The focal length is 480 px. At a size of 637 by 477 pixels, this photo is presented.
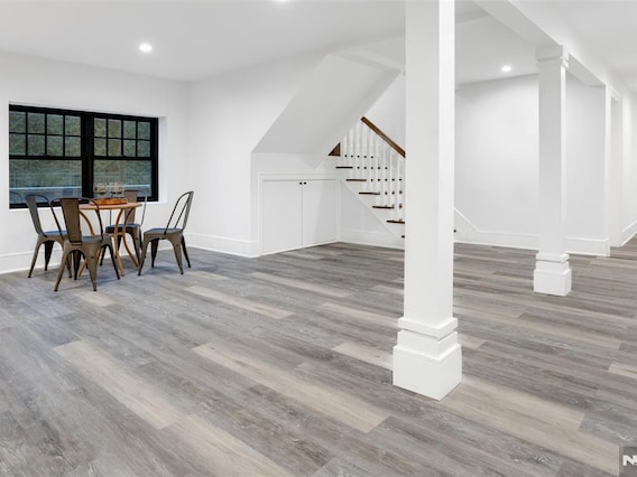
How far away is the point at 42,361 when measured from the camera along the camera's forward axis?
2733mm

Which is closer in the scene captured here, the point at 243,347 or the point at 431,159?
the point at 431,159

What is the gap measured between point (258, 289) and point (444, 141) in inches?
103

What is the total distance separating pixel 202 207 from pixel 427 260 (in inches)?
203

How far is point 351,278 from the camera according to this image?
486 centimetres

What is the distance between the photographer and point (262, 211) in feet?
20.6

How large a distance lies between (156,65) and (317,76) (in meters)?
2.03

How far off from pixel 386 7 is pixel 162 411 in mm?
3408

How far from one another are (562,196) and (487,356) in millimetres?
2053

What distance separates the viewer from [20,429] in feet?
6.54

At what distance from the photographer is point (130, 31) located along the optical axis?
178 inches

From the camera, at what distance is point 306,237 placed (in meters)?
7.00

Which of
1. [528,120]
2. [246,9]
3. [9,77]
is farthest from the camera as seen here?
[528,120]

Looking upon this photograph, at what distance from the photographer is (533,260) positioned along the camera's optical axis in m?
5.68

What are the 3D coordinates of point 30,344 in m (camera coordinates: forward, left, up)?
(3.01, 1.78, -0.66)

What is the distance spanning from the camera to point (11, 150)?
5468mm

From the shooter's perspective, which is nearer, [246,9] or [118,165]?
[246,9]

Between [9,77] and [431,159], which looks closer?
[431,159]

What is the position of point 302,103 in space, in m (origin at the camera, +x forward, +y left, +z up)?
(5.70, 0.19, 1.61)

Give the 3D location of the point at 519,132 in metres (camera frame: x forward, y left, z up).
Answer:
(6.54, -2.80, 1.47)

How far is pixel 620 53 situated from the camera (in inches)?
208

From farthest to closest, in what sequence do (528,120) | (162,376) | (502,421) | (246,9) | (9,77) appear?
(528,120) > (9,77) > (246,9) > (162,376) > (502,421)

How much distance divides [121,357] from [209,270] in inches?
101
